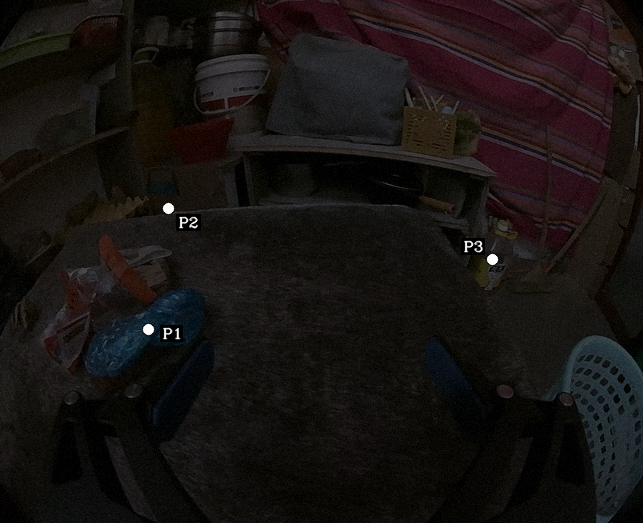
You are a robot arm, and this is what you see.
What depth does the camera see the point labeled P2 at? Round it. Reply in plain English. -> About 0.72 m from the camera.
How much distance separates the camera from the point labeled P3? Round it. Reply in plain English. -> It's about 0.89 m away.
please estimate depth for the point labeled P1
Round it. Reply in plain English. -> Estimated at 0.17 m.
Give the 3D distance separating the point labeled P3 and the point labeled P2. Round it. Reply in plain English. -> About 1.22 m apart.
